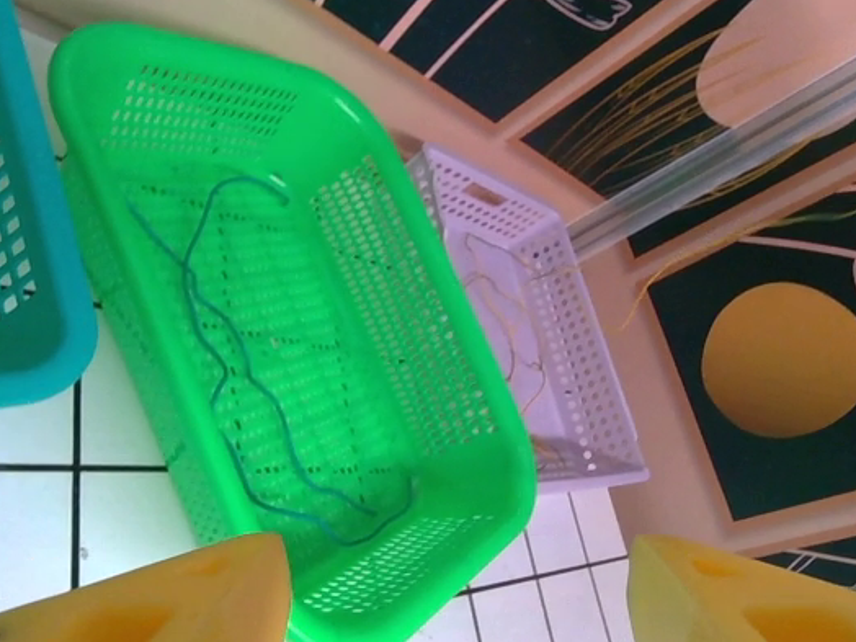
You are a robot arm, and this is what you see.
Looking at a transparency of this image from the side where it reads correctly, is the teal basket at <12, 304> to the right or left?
left
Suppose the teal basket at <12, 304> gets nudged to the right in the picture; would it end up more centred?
yes
